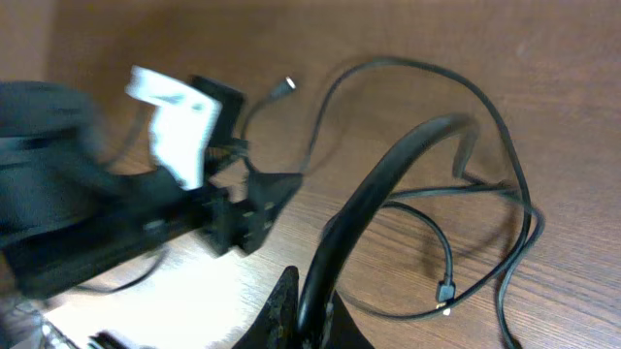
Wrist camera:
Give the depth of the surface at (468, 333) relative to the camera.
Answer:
30.6 cm
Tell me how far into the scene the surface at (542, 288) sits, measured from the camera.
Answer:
28.0 cm
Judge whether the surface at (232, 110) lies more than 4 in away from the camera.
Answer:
yep
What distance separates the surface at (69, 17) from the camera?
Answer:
68.2 cm
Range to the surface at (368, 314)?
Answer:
35.4 cm
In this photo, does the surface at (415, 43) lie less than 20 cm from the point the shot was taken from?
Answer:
nope
